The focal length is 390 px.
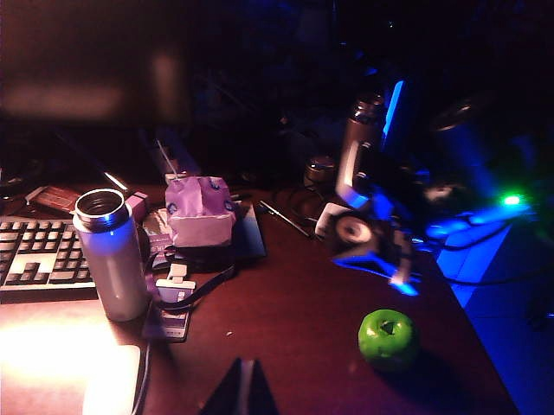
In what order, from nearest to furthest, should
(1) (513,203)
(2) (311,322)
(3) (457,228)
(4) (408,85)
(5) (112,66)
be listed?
(1) (513,203) → (3) (457,228) → (2) (311,322) → (5) (112,66) → (4) (408,85)

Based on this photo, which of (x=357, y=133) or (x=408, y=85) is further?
(x=408, y=85)

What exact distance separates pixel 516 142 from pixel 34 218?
761 millimetres

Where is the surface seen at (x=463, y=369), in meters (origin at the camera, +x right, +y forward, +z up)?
(0.254, 0.561, -0.229)

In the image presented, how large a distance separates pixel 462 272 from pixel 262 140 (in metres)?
0.545

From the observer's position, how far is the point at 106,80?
71.3cm

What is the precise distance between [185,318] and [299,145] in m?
0.475

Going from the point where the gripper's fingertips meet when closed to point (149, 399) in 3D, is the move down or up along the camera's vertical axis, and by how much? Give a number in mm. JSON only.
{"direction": "down", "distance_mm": 202}

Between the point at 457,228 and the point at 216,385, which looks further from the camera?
the point at 216,385

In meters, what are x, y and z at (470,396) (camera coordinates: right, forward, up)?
(0.250, 0.530, -0.253)

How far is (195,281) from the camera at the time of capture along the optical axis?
2.112 ft

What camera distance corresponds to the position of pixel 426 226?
398 millimetres

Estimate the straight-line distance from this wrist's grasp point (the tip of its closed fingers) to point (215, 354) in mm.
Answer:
493

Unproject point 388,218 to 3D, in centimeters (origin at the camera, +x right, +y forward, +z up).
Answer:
(11.1, 42.2, -1.0)

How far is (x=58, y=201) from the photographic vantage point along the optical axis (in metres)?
0.748

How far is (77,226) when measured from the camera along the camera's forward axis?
1.526 feet

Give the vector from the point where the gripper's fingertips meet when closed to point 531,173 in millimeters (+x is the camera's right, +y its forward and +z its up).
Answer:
(216, 234, 67)

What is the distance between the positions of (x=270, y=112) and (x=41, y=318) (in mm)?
630

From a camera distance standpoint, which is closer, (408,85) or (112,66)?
(112,66)

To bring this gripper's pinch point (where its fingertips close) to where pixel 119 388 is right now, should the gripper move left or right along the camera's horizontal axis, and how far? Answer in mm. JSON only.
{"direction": "left", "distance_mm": 195}

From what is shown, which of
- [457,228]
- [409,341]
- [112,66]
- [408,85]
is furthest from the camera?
[408,85]

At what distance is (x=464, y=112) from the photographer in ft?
1.133

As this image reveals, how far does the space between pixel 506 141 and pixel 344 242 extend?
0.197 metres

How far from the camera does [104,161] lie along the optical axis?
0.859 meters

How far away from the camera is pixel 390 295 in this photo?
0.658 metres

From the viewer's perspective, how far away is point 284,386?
52.2cm

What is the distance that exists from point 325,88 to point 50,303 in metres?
0.821
